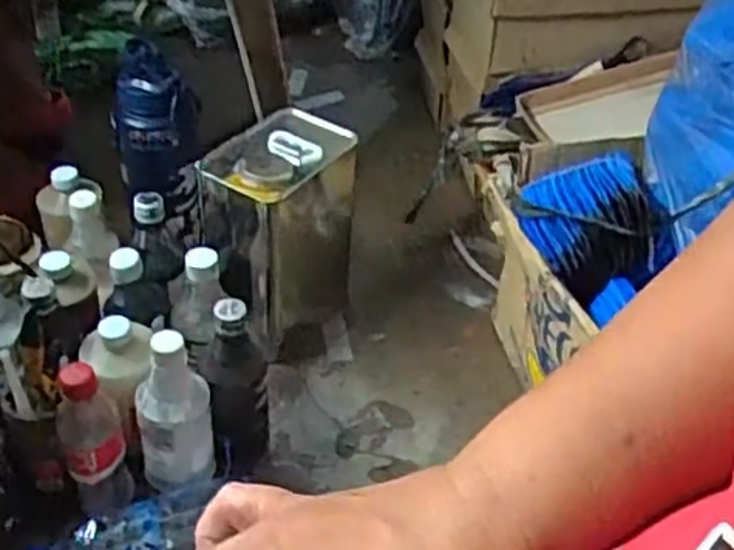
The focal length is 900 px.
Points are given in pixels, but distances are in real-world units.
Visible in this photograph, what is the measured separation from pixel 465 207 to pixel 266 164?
1.113 ft

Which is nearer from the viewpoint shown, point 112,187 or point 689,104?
point 689,104

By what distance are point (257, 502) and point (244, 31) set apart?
0.855 metres

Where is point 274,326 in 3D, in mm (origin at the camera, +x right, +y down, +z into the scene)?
(-104, 58, 1007)

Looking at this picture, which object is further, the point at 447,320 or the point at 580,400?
the point at 447,320

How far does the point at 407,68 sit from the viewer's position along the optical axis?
147.4 cm

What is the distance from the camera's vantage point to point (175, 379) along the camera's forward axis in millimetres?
792

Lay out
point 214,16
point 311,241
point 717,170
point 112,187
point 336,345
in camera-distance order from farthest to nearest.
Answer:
point 214,16, point 112,187, point 311,241, point 336,345, point 717,170

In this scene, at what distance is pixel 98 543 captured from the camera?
0.785m

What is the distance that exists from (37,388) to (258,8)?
52.0 centimetres

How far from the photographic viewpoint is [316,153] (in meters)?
0.925

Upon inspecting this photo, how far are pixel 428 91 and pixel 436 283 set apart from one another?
41.3 cm

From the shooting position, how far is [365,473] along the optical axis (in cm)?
90.8

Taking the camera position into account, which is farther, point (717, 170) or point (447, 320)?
point (447, 320)

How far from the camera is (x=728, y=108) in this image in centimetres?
76.8

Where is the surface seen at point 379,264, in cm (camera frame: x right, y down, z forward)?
(1.6, -1.3, 118.0)

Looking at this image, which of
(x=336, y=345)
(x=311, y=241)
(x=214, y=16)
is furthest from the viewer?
(x=214, y=16)

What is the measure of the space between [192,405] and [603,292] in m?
0.383

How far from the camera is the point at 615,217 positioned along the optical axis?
0.839 m

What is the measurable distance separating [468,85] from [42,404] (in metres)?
0.678

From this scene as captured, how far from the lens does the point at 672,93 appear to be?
83.4 cm

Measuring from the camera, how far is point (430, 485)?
298 millimetres

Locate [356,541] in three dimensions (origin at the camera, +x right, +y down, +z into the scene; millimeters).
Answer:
(-3, 84, 282)
